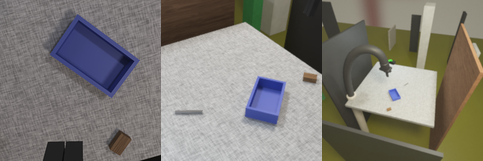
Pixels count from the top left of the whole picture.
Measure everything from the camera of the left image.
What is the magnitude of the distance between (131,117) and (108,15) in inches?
8.01

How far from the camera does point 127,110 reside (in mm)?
386

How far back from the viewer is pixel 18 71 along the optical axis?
0.37m

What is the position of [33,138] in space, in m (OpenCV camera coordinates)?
(-0.094, 0.116, 0.394)

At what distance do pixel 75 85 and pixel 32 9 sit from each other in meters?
0.16

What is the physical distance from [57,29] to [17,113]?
0.591ft

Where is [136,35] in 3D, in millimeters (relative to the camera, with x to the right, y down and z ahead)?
(105, -84, 365)

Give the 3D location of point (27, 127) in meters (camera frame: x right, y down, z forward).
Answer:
(-0.105, 0.093, 0.391)

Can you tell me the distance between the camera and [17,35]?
14.35 inches

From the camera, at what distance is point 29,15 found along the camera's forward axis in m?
0.36

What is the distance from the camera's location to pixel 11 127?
0.39 m

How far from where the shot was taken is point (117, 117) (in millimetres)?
388

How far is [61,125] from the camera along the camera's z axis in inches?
15.37

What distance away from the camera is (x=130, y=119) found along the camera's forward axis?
1.275ft

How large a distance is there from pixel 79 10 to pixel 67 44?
6.6cm

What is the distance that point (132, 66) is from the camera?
341mm
